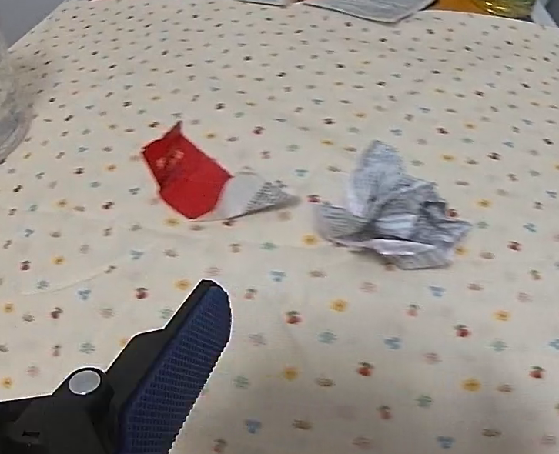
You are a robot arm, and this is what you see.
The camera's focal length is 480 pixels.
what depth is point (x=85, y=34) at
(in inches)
19.5 in
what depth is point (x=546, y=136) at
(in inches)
13.1 in
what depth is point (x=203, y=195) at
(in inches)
12.0 in
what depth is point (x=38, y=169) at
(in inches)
13.2 in
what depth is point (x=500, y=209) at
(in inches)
11.2 in
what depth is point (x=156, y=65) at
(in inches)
16.8 in
